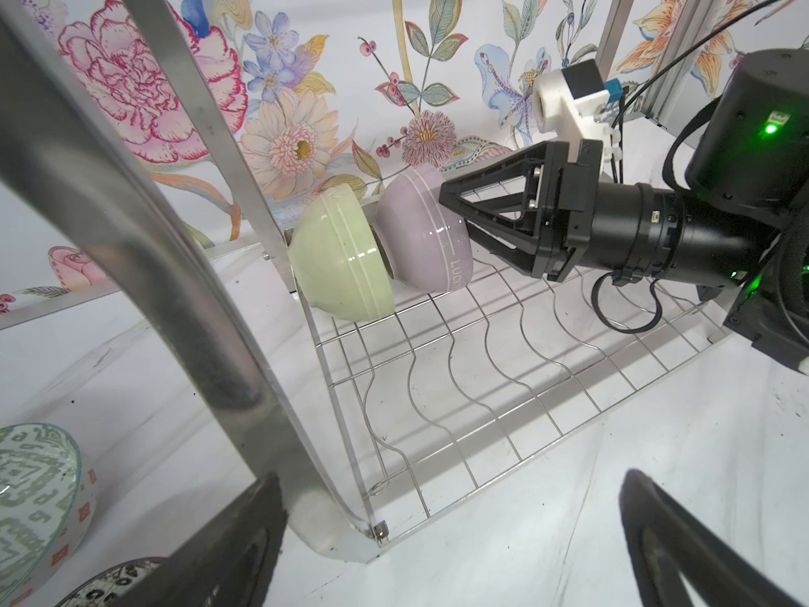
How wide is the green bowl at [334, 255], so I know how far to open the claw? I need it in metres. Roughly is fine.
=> 0.07 m
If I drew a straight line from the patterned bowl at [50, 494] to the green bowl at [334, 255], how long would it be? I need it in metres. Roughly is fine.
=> 0.28 m
